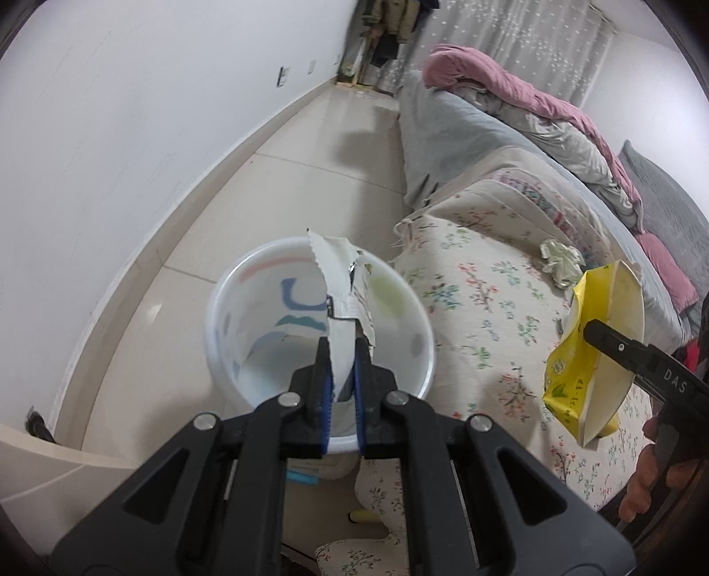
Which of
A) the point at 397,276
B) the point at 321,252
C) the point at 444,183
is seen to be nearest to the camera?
the point at 321,252

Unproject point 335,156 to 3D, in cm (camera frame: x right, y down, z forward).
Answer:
(-3.4, -50.1, 103.6)

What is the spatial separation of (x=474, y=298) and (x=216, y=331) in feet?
0.760

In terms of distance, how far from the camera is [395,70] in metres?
2.027

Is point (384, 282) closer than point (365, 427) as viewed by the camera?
No

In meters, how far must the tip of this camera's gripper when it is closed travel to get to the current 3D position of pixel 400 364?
0.139

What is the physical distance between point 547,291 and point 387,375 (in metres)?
0.343

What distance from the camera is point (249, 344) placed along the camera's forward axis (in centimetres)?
32.5

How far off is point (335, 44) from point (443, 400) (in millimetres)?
2235

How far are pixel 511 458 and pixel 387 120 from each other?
1.919m

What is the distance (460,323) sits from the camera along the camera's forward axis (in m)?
0.223

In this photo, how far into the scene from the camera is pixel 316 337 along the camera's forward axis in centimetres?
37.7

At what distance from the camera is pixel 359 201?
34.17 inches

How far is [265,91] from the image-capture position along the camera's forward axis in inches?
30.60

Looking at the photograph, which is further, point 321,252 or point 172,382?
point 172,382

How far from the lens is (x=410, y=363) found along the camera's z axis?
0.232 meters

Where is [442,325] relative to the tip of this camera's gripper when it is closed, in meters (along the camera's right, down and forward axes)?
(0.088, 0.007, 0.097)

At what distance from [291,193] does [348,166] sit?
0.323m

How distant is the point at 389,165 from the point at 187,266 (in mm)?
918

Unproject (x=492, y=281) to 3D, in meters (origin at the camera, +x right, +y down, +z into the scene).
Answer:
(0.166, 0.002, 0.274)

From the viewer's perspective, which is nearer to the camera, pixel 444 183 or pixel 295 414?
pixel 295 414

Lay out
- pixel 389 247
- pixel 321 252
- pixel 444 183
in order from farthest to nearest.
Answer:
pixel 389 247 > pixel 444 183 > pixel 321 252

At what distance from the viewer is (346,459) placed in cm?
29.5

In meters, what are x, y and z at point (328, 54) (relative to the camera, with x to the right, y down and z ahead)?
(-0.105, -1.542, 1.407)

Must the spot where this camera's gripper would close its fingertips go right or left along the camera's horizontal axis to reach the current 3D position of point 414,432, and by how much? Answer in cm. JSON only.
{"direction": "right", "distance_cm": 1.8}

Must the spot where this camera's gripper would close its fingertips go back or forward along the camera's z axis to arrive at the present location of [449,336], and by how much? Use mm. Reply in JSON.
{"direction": "forward", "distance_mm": 86}

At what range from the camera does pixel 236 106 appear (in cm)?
63.4
